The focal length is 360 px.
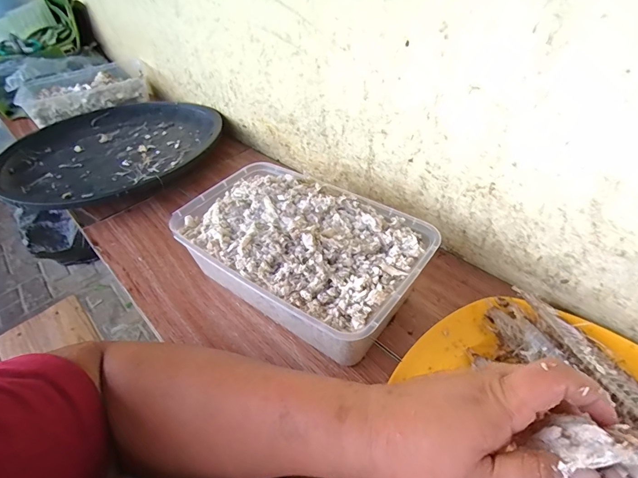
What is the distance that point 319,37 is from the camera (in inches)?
16.80

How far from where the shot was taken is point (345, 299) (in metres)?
0.307

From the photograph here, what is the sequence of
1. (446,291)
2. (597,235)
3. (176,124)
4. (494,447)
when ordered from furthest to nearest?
(176,124) → (446,291) → (597,235) → (494,447)

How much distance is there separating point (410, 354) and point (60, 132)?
76.1 centimetres

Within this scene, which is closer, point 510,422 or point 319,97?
point 510,422

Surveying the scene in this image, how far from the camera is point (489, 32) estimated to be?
297mm

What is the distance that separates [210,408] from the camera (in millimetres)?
236

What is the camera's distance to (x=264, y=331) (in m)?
0.373

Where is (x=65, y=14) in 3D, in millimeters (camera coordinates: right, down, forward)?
(-668, -591, 952)

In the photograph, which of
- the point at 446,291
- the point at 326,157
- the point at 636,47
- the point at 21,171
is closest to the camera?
the point at 636,47

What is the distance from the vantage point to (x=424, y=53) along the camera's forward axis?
13.43 inches

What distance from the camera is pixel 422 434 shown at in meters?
0.199

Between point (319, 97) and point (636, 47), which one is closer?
point (636, 47)

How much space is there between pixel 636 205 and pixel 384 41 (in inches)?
10.11

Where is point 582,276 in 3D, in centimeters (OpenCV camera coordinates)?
(24.2, 3.4, 34.1)

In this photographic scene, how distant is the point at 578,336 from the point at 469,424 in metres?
0.176

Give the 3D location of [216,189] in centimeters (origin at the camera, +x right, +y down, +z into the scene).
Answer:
(-12.4, -6.0, 43.5)

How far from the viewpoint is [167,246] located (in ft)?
1.563

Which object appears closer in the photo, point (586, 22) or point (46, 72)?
point (586, 22)

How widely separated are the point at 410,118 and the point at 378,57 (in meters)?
0.070

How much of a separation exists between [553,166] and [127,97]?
0.821 m

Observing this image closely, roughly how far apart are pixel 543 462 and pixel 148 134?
2.453 ft

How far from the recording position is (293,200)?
381 millimetres
